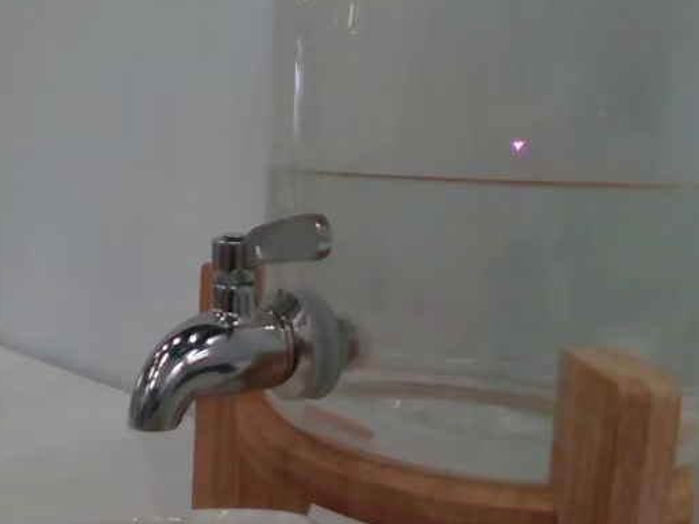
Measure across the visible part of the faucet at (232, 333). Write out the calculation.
True size ≈ 4.3 cm
Edge pixels: (212, 242), (245, 391)
Size in the image = √((245 − 212)² + (391 − 242)²) = 153 px
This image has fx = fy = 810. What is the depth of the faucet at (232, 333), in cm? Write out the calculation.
Depth = focal length × true size ÷ size in the image = 810 × 4.3 ÷ 153 = 22.8 cm
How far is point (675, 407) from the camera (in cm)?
17.7
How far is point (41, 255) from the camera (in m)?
0.67
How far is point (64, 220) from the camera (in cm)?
63.9
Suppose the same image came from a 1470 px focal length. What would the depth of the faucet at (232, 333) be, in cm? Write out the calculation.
Depth = focal length × true size ÷ size in the image = 1470 × 4.3 ÷ 153 = 41.3 cm
